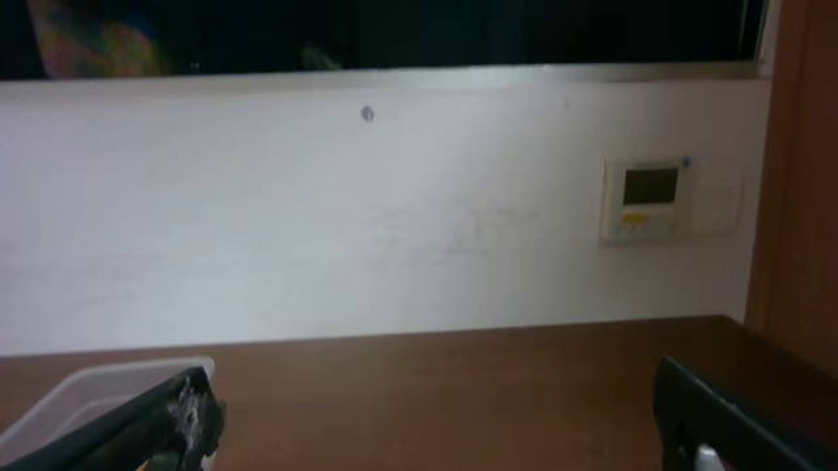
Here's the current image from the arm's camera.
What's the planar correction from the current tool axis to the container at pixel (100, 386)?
left 30.2 centimeters, then down 22.8 centimeters
